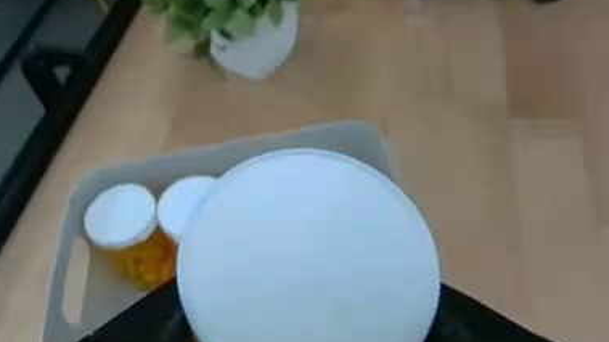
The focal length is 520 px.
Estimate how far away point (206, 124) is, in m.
0.449
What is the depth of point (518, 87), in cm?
40.9
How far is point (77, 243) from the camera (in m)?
0.327
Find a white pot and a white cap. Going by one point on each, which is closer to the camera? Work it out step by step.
White pot: pixel (251, 57), depth ≈ 44.1 cm
White cap: pixel (307, 257), depth ≈ 8.9 cm
Comparison: 8.9 < 44.1
Closer: white cap
